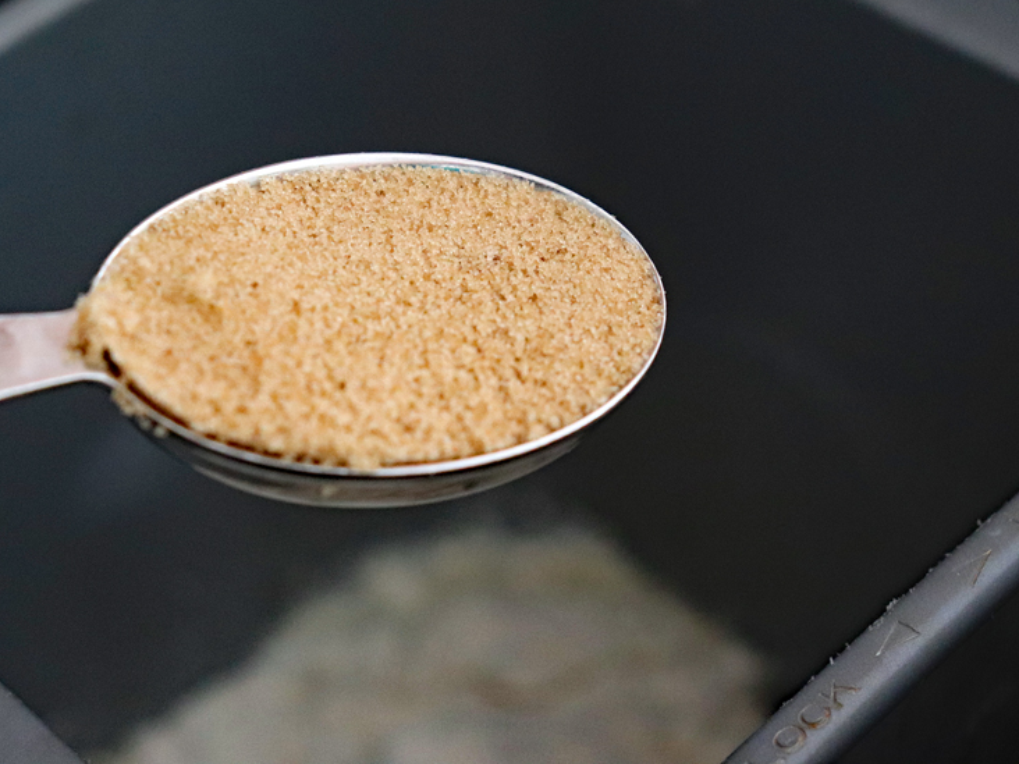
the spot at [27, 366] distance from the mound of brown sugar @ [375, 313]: 2.8 centimeters
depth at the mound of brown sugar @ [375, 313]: 15.6 centimeters
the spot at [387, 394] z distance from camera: 15.1 centimeters
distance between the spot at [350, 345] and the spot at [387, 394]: 0.5 centimeters
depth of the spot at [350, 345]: 15.4 centimeters
